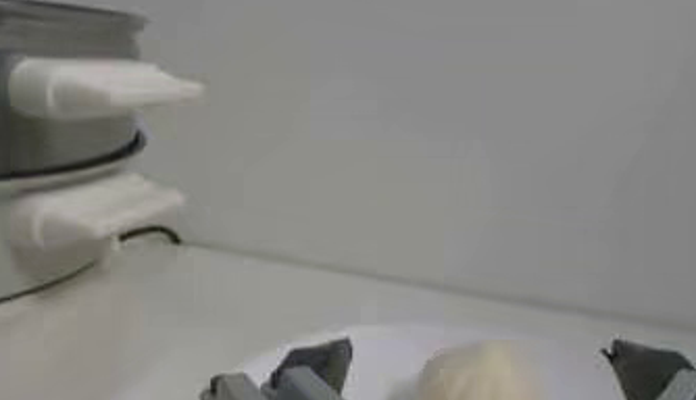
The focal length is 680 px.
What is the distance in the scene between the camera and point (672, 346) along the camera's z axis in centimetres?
55.2

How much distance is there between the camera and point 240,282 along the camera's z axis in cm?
62.5

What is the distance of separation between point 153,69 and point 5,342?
0.142 m

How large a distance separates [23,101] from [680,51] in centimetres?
47.9

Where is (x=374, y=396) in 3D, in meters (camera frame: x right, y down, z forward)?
(0.019, 0.127, 0.446)

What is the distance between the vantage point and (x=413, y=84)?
611 mm

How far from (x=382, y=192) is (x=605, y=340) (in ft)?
0.784

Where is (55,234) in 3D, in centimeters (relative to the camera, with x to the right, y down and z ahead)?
(-12.1, 1.4, 30.9)

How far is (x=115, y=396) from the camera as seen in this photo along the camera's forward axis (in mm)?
440

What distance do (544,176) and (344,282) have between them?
0.210m

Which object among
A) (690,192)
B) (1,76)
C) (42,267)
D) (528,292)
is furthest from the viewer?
(528,292)

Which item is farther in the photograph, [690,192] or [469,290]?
[469,290]

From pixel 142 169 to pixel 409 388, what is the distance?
14.93 inches

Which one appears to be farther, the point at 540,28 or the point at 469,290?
the point at 469,290

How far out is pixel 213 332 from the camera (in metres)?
0.532

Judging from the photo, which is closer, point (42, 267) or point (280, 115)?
point (42, 267)

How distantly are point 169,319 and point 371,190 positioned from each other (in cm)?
20.9

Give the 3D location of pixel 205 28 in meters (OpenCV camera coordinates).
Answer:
(-0.130, -0.161, 0.663)

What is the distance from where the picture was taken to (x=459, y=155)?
2.001 feet

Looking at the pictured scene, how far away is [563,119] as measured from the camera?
1.890ft

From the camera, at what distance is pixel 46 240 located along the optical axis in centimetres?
31.1

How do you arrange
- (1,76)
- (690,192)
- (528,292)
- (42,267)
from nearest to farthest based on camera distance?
(1,76) → (42,267) → (690,192) → (528,292)

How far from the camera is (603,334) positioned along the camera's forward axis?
0.572 m
